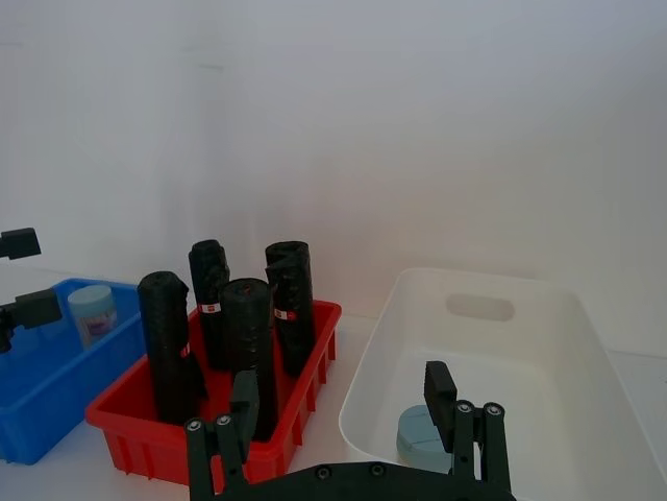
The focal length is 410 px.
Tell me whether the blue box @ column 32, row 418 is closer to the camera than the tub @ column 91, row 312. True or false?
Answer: true
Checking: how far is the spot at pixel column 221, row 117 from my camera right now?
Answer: ~22.3 in
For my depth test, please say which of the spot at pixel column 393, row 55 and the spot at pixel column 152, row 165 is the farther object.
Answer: the spot at pixel column 152, row 165
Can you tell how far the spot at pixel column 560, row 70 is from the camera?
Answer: ~16.9 in
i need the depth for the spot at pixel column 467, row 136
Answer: ~19.0 in
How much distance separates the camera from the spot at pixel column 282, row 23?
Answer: ~19.6 in
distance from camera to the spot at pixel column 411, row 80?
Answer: ~18.8 in
